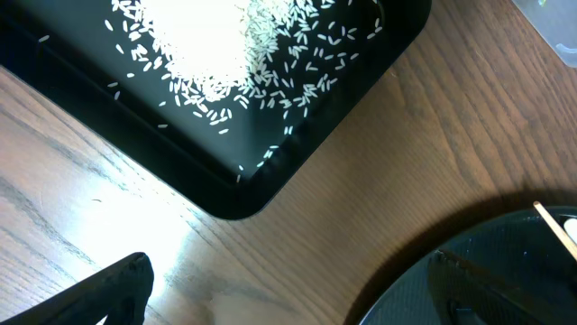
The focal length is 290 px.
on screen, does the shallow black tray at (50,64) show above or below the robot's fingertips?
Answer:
above
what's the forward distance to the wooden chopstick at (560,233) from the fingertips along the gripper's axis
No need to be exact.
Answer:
5 in
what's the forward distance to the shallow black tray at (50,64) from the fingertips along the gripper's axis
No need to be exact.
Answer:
4 in
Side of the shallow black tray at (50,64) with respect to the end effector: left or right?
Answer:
left
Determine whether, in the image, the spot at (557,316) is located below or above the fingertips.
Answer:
below
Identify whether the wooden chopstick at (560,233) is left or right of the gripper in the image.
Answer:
right
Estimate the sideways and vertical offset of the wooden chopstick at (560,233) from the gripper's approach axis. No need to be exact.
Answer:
right: 9 in, then down: 4 in
